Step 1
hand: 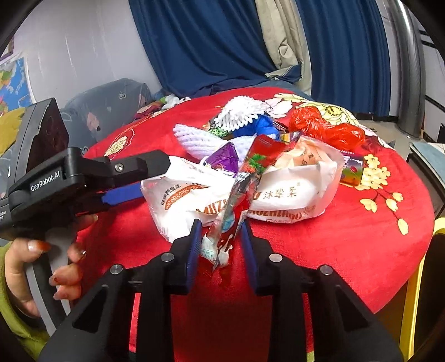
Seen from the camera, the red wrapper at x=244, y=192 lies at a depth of 4.2 in.
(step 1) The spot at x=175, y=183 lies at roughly 5.3 in from the camera.
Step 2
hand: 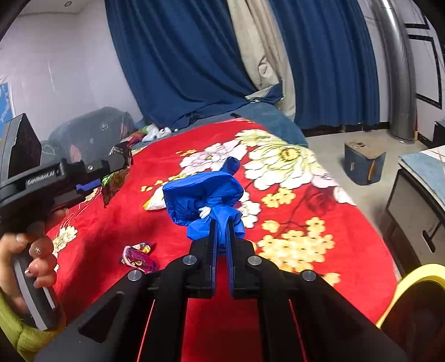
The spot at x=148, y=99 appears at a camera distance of 56.0 in.
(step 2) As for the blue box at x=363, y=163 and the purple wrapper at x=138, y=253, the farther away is the blue box.
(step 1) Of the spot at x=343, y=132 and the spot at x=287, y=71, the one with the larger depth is the spot at x=287, y=71.
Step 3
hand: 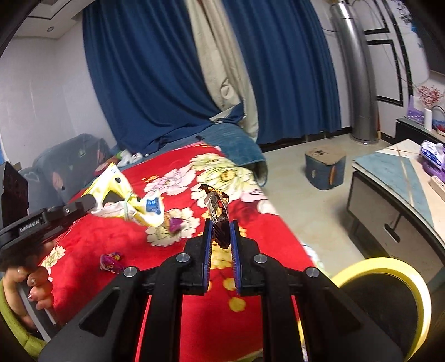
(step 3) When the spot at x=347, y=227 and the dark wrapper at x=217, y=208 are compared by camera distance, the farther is the spot at x=347, y=227.
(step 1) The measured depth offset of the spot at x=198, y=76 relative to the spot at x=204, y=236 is 48.5 in.
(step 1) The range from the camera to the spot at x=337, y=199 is 5.4 in.
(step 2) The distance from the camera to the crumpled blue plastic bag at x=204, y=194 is 4.9 in.
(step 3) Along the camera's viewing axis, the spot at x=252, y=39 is 48.8 in out.
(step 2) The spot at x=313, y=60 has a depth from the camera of 47.8 in.
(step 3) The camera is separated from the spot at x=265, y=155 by 72.9 in.
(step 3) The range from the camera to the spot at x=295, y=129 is 69.0 in.
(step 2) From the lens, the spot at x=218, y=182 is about 4.9 in away.
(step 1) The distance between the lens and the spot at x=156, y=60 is 49.6 in.
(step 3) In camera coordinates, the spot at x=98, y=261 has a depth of 9.6 in.
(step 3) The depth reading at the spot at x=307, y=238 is 32.4 in.
